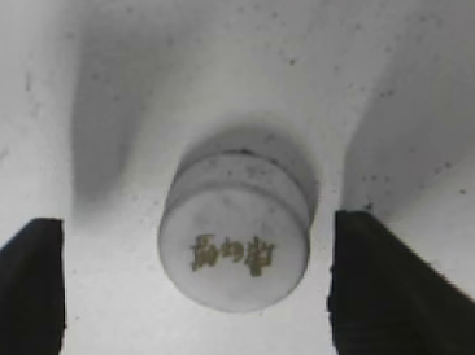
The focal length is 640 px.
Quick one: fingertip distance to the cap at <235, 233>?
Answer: Approximately 0.5 inches.
